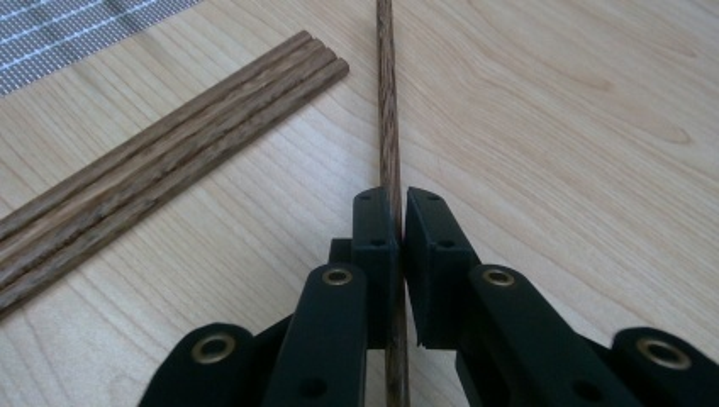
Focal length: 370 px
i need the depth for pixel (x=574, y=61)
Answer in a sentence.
The camera sees pixel (x=574, y=61) at a depth of 0.182 m.
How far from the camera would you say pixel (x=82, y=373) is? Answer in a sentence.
The distance between the lens and pixel (x=82, y=373) is 0.101 m.
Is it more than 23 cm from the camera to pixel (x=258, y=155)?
no
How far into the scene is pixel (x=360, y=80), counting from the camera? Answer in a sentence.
Measured from the camera, pixel (x=360, y=80) is 0.160 m away.
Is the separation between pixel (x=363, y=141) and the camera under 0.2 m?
yes
